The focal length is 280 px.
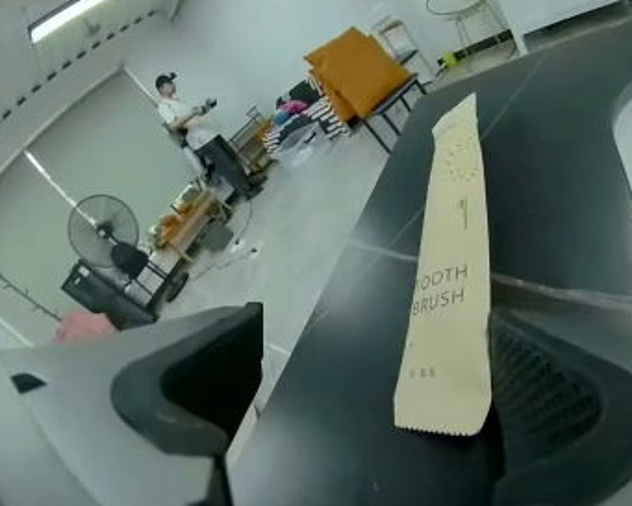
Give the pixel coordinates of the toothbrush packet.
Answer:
(445,251)

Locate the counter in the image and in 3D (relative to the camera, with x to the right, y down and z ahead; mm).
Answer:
(584, 132), at (180, -70, 123)

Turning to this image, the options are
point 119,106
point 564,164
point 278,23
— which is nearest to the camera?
point 564,164

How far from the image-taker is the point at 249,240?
2809 mm

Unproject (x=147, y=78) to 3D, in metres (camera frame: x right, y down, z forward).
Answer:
(-2.550, -2.292, 3.295)

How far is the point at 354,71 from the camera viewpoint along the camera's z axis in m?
1.34

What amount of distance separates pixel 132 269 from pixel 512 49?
468.9 centimetres

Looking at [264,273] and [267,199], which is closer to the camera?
[264,273]

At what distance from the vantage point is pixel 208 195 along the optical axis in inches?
144.75

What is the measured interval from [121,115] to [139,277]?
2.19m

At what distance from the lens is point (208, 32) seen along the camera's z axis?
3.18 metres

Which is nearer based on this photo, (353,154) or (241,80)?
(353,154)

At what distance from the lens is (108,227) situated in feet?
9.59

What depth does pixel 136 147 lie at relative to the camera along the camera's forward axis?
351.6 centimetres

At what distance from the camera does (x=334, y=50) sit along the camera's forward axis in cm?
133.2

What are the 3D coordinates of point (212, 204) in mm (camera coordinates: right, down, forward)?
(-1400, -595, 3707)

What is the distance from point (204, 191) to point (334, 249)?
267.3 centimetres

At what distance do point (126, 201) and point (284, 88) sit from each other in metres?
2.69

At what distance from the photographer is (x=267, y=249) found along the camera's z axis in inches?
93.65
